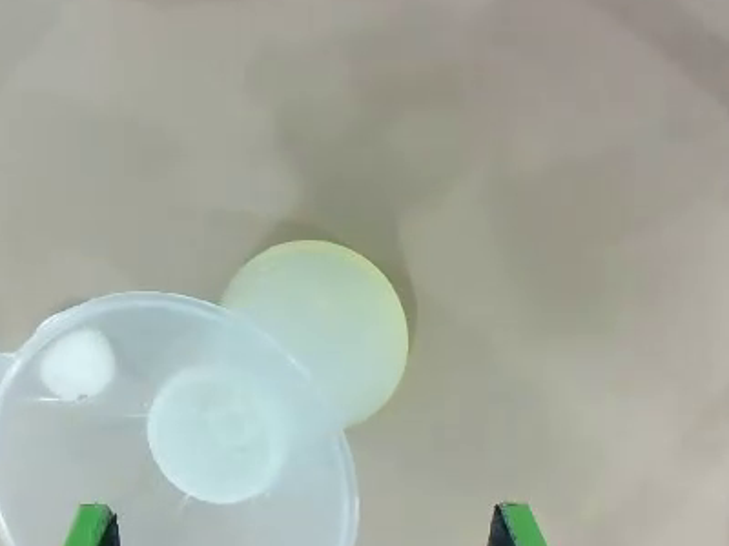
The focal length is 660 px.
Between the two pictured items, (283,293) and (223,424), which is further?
(283,293)

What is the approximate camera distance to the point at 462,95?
33.5 cm

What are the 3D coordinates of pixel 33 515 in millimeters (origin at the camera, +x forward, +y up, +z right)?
(161, -68, -93)

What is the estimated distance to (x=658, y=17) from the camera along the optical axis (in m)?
0.32

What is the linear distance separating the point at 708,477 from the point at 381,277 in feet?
0.74

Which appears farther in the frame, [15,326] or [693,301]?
[15,326]

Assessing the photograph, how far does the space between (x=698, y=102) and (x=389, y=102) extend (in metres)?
0.17

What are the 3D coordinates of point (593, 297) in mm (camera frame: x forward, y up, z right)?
(339, -11, 122)

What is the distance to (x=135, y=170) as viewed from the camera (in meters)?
0.36

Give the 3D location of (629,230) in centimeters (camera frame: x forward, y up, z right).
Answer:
(33.3, 2.4, 14.0)

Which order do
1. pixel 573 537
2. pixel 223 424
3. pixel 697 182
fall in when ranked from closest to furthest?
pixel 223 424
pixel 697 182
pixel 573 537

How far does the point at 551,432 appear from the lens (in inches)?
13.80

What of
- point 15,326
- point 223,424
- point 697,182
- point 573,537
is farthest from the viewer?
point 15,326

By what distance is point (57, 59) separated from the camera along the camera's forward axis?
14.10 inches

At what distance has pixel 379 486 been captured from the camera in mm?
366

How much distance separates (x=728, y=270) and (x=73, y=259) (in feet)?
1.24

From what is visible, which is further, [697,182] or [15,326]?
[15,326]

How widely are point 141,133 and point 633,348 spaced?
11.71 inches

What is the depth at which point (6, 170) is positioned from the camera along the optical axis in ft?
1.22

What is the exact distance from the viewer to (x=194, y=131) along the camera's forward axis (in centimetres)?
35.4

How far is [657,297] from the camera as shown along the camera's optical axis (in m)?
0.34

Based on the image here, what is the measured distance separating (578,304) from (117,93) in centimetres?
28.2

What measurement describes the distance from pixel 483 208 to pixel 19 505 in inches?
10.25
